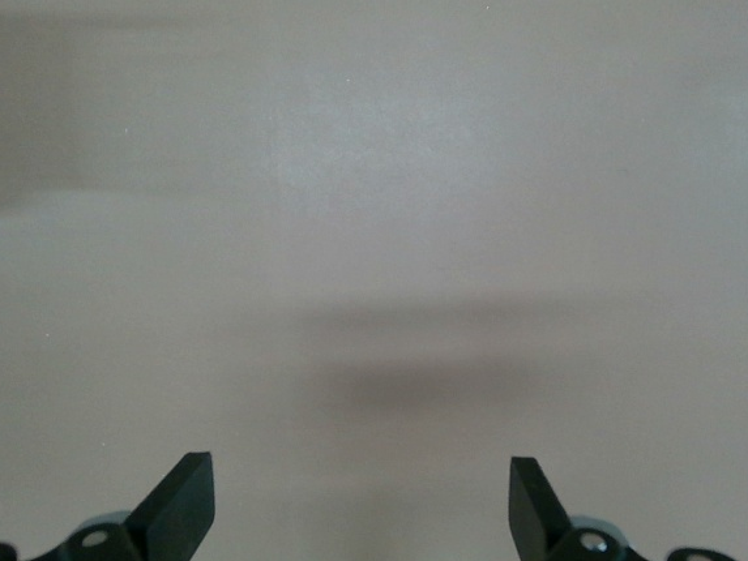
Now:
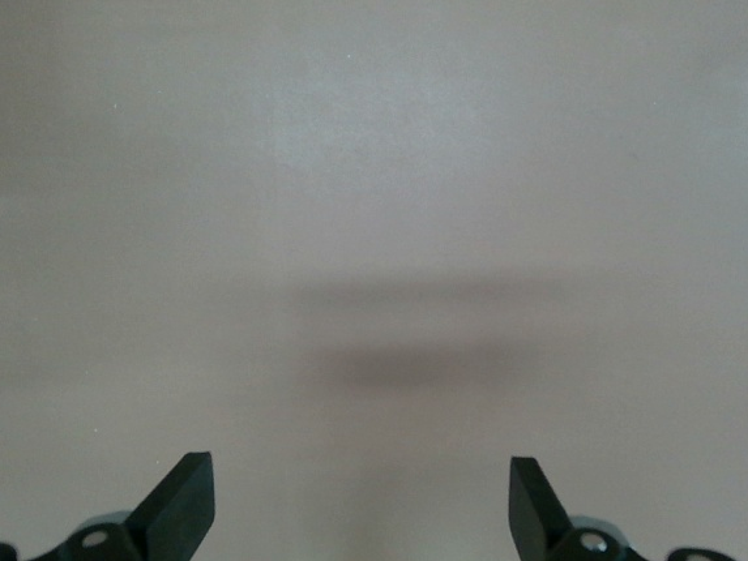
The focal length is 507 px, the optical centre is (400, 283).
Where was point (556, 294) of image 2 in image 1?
[553, 306]
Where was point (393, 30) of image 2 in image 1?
[390, 55]
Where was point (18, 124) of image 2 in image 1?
[34, 149]
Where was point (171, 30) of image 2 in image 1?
[179, 58]
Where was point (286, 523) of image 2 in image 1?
[289, 537]
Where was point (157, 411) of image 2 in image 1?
[163, 425]
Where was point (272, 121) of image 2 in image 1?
[274, 143]
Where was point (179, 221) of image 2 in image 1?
[185, 239]
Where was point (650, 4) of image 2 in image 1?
[636, 27]
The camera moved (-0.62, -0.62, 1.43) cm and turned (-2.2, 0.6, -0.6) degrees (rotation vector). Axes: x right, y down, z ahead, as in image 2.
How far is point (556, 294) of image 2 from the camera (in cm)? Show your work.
Match in image 1: (553, 306)
Lens distortion: small
With the camera's turn undone = (553, 306) rotated by (2.2, -0.6, 0.6) degrees = (547, 288)
Shift in x = 547 - 556 = -9 px, too small to triangulate
Estimated depth ≈ 54.7 cm
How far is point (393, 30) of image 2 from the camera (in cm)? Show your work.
Match in image 1: (390, 55)
Lens distortion: small
With the camera's turn undone = (390, 55) rotated by (2.2, -0.6, 0.6) degrees = (387, 31)
Shift in x = 387 - 393 = -6 px, too small to triangulate
Estimated depth ≈ 49.6 cm
